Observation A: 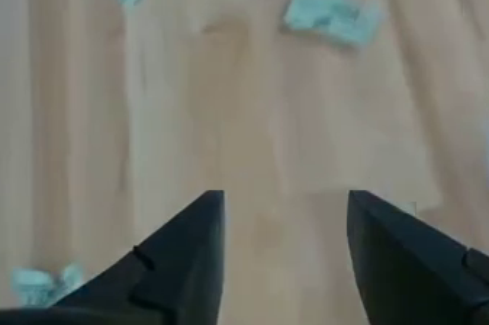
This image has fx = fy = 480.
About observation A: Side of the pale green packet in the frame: right.
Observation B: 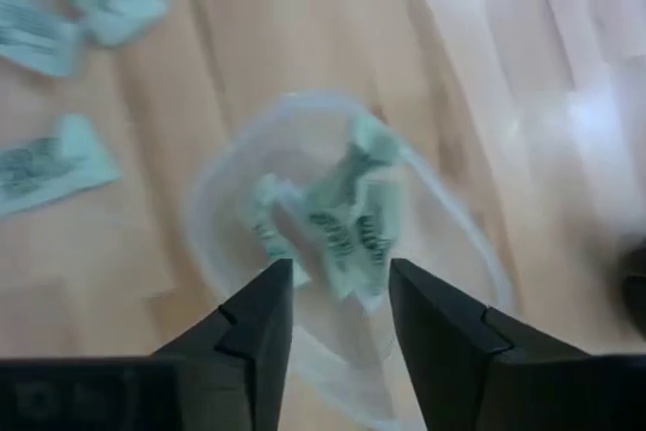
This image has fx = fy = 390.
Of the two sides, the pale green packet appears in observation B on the left.
